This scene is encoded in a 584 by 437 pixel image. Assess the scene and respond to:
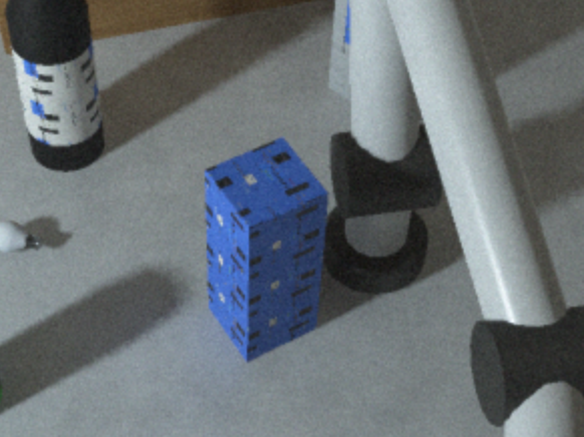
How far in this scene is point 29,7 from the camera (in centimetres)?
113.5

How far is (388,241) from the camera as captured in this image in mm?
1175

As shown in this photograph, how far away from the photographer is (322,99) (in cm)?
137.2

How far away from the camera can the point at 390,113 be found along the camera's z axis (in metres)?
1.079

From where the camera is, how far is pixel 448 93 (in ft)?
3.067

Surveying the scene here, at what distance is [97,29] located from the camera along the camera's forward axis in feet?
4.610

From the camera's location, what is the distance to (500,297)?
0.906 meters

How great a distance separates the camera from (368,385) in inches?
44.89
